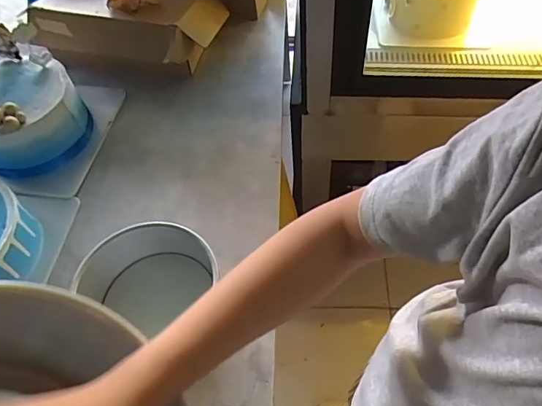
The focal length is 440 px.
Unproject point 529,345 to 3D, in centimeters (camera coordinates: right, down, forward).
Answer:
(12.8, 7.1, 20.8)

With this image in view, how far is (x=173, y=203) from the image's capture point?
75.0 cm

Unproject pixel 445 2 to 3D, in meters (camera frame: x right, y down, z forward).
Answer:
(0.409, -0.467, 1.018)

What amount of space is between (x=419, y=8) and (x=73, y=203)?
2.806 feet

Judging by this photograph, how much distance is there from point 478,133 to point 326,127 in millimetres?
779

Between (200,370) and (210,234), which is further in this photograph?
(210,234)

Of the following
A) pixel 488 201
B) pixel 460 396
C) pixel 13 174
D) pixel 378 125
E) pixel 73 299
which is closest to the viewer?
pixel 488 201

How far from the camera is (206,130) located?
85.0cm

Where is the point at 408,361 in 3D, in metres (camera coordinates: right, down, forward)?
(0.111, 0.128, 0.346)

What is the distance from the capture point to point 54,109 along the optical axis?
74.0 cm

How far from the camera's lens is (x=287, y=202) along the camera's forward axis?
118.9cm

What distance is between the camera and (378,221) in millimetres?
304

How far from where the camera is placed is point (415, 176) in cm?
28.8

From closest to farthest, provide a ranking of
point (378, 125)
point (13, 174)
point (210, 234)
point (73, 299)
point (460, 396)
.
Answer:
1. point (460, 396)
2. point (73, 299)
3. point (210, 234)
4. point (13, 174)
5. point (378, 125)

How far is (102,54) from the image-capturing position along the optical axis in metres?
0.868

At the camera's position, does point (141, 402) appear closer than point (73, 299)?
Yes

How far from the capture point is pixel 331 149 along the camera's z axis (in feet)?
3.563

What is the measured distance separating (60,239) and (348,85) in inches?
25.03

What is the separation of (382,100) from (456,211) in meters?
0.726

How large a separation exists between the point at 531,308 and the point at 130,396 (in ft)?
0.714

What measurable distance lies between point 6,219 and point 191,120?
35.4 centimetres

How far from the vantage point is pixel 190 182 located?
77.8cm

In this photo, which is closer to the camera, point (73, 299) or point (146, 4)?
point (73, 299)
